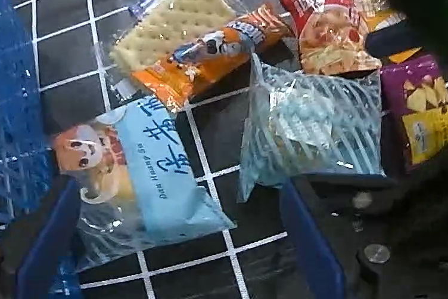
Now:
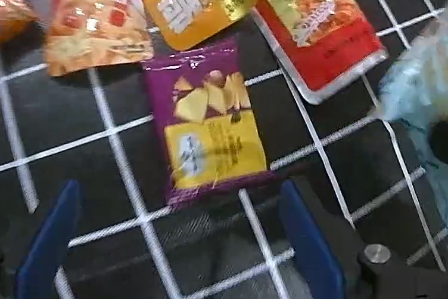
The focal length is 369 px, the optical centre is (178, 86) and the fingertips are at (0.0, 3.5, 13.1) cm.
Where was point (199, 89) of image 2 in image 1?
[419, 89]
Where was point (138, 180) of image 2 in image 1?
[383, 159]
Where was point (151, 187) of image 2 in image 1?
[393, 163]
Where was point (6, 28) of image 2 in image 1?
[267, 41]
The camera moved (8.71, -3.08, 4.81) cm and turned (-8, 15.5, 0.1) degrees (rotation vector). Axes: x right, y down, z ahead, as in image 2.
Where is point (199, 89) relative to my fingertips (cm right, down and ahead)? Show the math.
Match in image 1: (419, 89)
Lens distortion: too large to triangulate
Depth by eye ≈ 19.5 cm
Right of the camera = (x - centre x) * depth / focal length = (199 - 178) * 19.5 / 369 = 1.1 cm
Down from the camera = (y - centre y) * depth / focal length = (89 - 86) * 19.5 / 369 = 0.2 cm
Offset = (right, down, depth) - fingertips = (1.1, 0.2, 19.5) - (0.0, 3.5, 13.1) = (1.1, -3.3, 6.4) cm
Would closing now pinch that exact spot? no
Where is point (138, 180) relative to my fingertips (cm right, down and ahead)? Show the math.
Match in image 1: (383, 159)
Lens distortion: too large to triangulate
Depth by eye ≈ 17.8 cm
Right of the camera = (x - centre x) * depth / focal length = (138 - 178) * 17.8 / 369 = -1.9 cm
Down from the camera = (y - centre y) * depth / focal length = (180 - 86) * 17.8 / 369 = 4.5 cm
Offset = (right, down, depth) - fingertips = (-1.9, 4.5, 17.8) - (0.0, 3.5, 13.1) = (-1.9, 1.0, 4.7) cm
Would closing now pinch that exact spot? no
